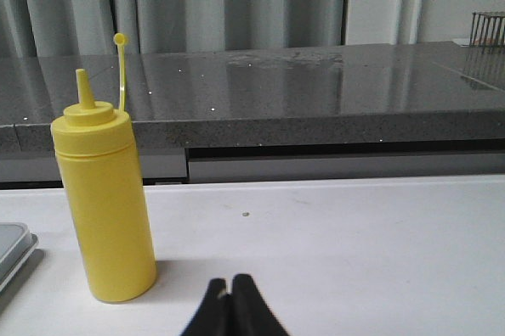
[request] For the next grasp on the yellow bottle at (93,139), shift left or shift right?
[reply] left
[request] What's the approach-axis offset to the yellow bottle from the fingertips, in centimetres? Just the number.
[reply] 19.9
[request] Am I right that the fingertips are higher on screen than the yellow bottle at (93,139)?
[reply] no
